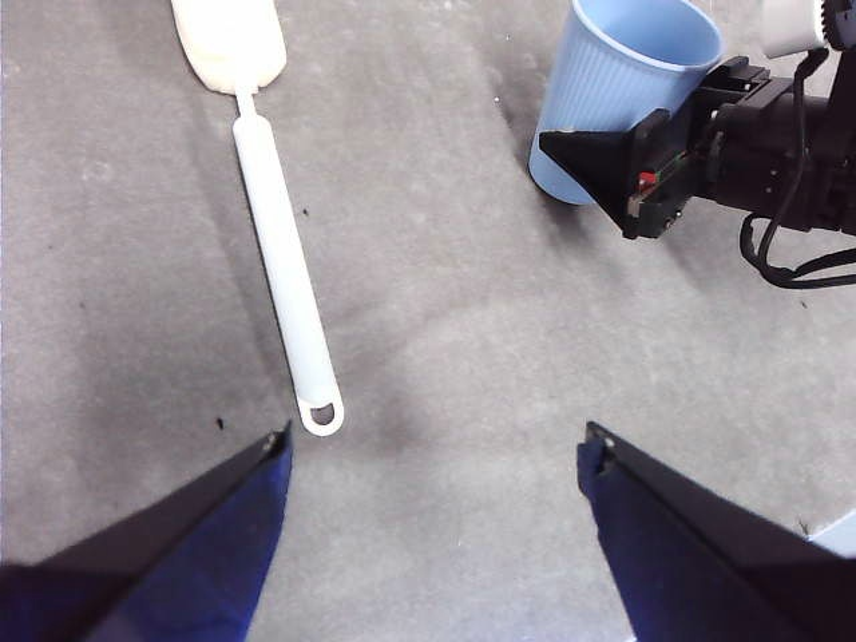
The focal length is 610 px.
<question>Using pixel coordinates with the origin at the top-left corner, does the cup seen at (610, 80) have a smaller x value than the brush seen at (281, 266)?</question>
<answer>no</answer>
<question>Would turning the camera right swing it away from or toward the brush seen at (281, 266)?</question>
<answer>away from</answer>
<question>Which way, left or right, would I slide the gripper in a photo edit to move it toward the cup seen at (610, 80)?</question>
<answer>right</answer>
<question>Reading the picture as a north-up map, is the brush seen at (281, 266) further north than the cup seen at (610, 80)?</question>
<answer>no</answer>
